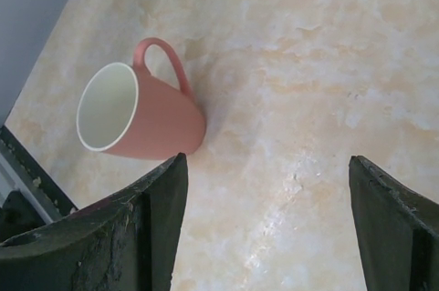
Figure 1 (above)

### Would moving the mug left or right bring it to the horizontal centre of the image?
right

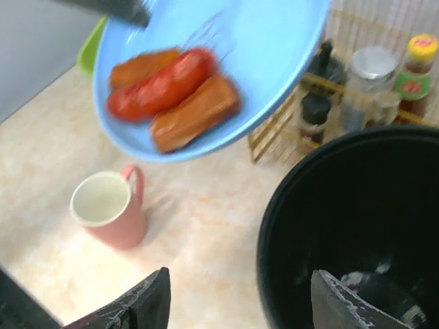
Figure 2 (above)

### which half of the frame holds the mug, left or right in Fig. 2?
left

